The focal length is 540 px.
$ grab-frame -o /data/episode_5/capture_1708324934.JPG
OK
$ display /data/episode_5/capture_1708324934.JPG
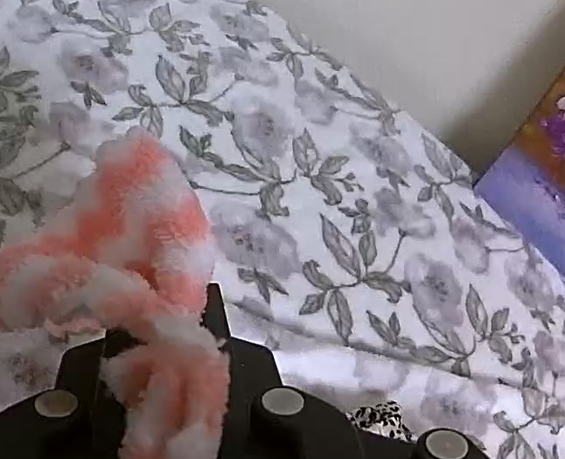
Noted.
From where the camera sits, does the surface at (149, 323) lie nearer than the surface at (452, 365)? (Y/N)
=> Y
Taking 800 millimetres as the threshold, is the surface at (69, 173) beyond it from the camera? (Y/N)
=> N
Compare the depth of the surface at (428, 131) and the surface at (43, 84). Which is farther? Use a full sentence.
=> Between the surface at (428, 131) and the surface at (43, 84), the more distant from the lens is the surface at (428, 131).
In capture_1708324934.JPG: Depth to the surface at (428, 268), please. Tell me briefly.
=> The scene depth at the surface at (428, 268) is 460 millimetres.
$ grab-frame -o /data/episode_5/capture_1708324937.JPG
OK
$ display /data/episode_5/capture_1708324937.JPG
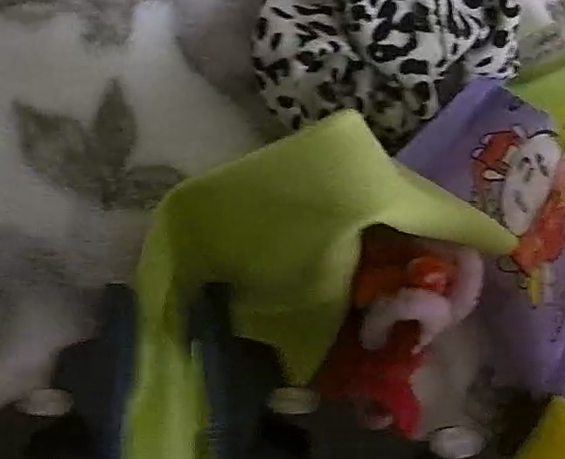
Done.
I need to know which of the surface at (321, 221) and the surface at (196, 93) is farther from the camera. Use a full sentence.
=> Checking the surface at (321, 221) against the surface at (196, 93), the farther from the camera turns out to be the surface at (196, 93).
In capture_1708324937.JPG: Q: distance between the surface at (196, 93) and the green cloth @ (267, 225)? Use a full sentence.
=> The distance of the surface at (196, 93) from the green cloth @ (267, 225) is about 47 millimetres.
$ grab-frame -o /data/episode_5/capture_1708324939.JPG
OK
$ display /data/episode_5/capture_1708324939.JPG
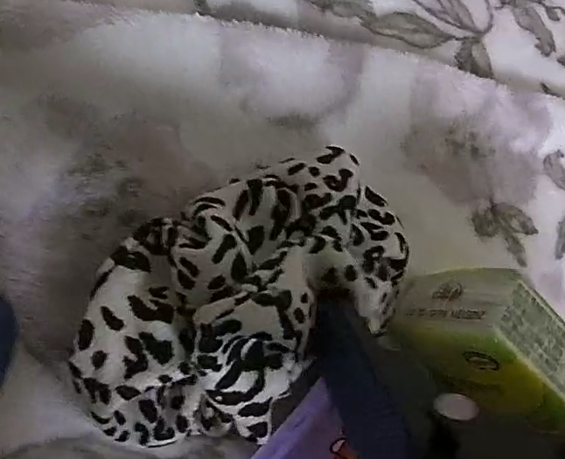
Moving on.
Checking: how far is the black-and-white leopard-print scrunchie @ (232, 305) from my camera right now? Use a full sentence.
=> The distance between the lens and the black-and-white leopard-print scrunchie @ (232, 305) is 105 millimetres.
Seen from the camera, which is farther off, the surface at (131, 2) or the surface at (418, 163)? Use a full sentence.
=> Of the two, the surface at (131, 2) and the surface at (418, 163), the farther is the surface at (418, 163).
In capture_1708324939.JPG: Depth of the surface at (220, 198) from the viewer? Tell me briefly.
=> The surface at (220, 198) is at a depth of 120 millimetres.
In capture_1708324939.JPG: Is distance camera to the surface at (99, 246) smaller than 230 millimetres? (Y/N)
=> Y
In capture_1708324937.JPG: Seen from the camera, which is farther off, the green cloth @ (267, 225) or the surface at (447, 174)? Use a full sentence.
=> Between the green cloth @ (267, 225) and the surface at (447, 174), the object deeper in the scene is the surface at (447, 174).
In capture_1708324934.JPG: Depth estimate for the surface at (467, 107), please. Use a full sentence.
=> The range from the camera to the surface at (467, 107) is 585 millimetres.
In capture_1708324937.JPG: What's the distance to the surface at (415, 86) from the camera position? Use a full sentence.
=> From the look of it, the surface at (415, 86) is 119 millimetres from the camera.
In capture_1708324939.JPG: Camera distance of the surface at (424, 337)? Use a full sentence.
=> The z-distance from the camera to the surface at (424, 337) is 144 millimetres.
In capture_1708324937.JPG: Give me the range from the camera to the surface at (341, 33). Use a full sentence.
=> The picture puts the surface at (341, 33) at a depth of 119 millimetres.
